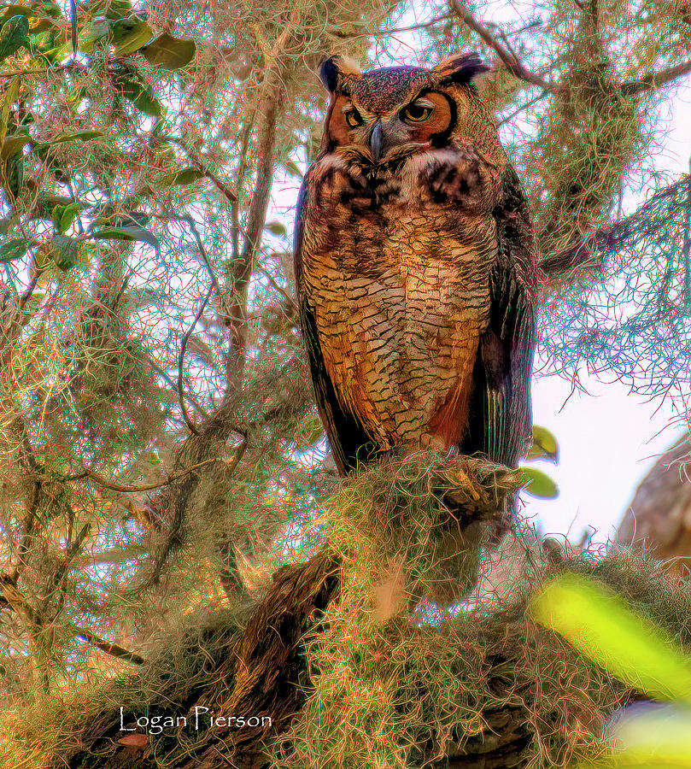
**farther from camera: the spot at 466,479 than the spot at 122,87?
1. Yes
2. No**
2

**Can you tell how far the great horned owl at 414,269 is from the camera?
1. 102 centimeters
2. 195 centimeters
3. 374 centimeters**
1

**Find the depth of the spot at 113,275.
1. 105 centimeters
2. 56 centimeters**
1

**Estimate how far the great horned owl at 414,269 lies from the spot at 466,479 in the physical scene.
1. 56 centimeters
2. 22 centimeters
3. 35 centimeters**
2

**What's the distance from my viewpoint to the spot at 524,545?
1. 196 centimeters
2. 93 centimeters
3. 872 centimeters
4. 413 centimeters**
2

